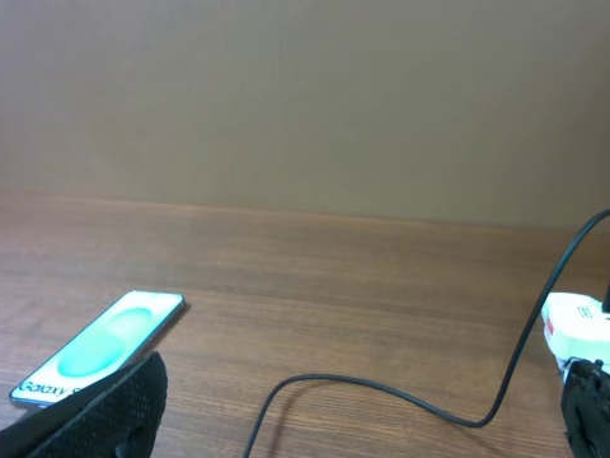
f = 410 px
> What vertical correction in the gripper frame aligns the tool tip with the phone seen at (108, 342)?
down by 17.4 centimetres
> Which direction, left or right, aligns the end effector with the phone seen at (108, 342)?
left
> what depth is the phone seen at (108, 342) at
36.6 centimetres
